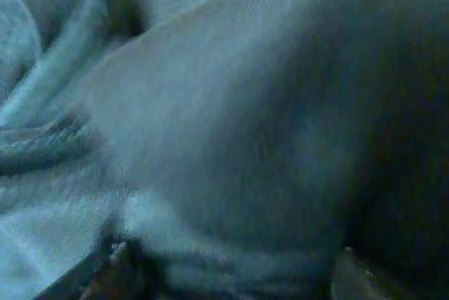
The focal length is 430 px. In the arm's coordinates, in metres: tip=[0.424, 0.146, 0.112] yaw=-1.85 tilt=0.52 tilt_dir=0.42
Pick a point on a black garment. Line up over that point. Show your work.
Black garment: pixel (377, 92)
Where the gripper would land: (229, 267)
Offset right in the image ≈ 0.031 m
Offset up in the image ≈ 0.038 m
Image right, in the arm's axes = (cos(yaw), sin(yaw)) = (cos(-1.85), sin(-1.85)) = (-0.276, -0.961)
Image up, in the arm's axes = (-sin(yaw), cos(yaw)) = (0.961, -0.276)
Move = offset right × image right + offset up × image up = 0.031 × (-0.276, -0.961) + 0.038 × (0.961, -0.276) = (0.028, -0.040) m
New position = tip + move = (0.424, 0.146) + (0.028, -0.040) = (0.452, 0.106) m
Length of the move = √(0.028² + (-0.040)²) = 0.049 m
Already lined up (within 0.02 m)? 0.049 ≥ 0.02, so no
